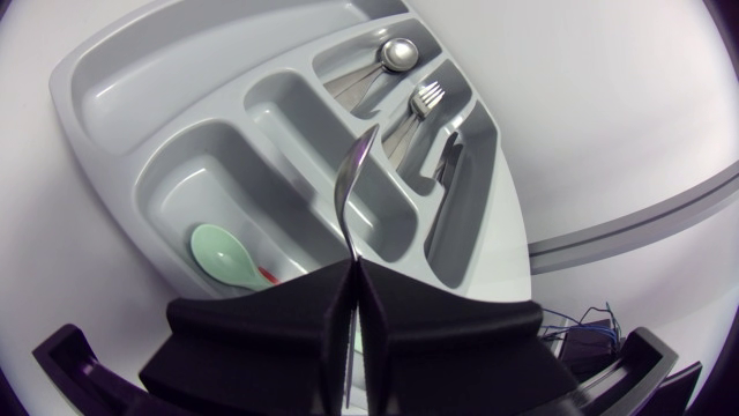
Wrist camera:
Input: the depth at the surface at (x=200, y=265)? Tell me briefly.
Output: The surface at (x=200, y=265) appears at a camera distance of 0.104 meters.
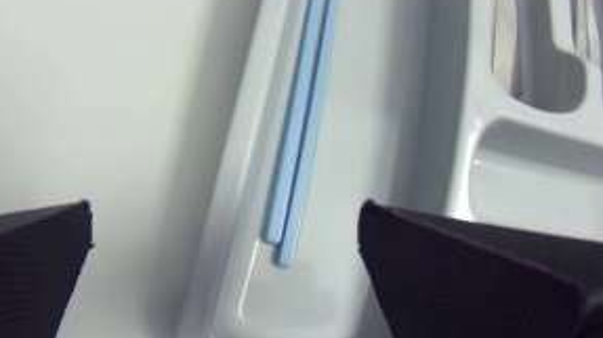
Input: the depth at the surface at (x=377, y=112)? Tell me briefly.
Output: The surface at (x=377, y=112) appears at a camera distance of 0.216 meters.
